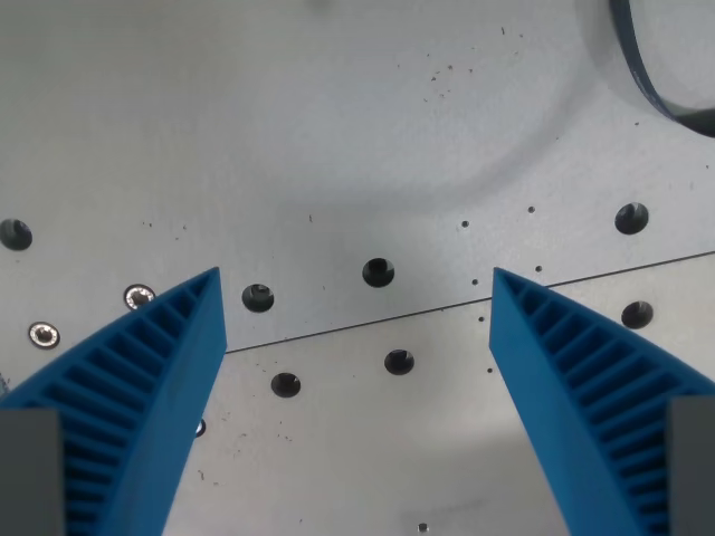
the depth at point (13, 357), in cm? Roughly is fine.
It's roughly 40 centimeters from the lens.
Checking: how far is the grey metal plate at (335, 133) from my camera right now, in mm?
349 millimeters.
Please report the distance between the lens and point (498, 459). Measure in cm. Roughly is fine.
Roughly 44 centimeters.
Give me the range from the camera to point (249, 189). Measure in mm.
361 millimeters, roughly.
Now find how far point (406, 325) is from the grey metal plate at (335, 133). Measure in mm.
About 122 millimeters.
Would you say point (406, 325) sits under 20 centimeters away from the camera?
nope
